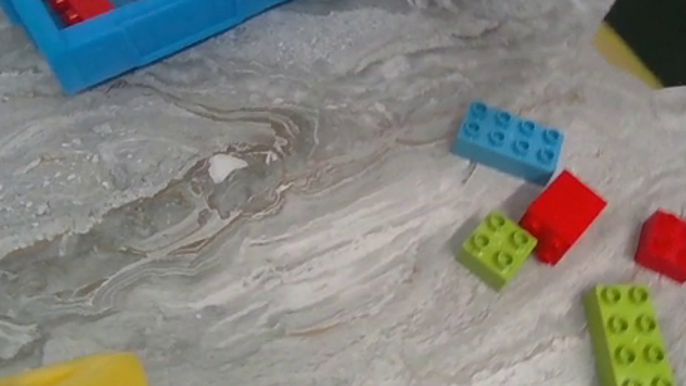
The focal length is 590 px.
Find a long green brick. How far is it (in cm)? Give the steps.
Location: (631, 346)
Endpoints: (594, 355), (663, 339)
Span in pixels = √((663 - 594)² + (355 - 339)²) = 71 px
Physical span ≈ 3.7 cm
Depth = focal length · physical span / span in pixels = 590 · 3.7 / 71 = 30.7 cm
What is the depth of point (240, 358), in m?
0.29
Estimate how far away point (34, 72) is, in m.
0.36
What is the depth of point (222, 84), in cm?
37.5
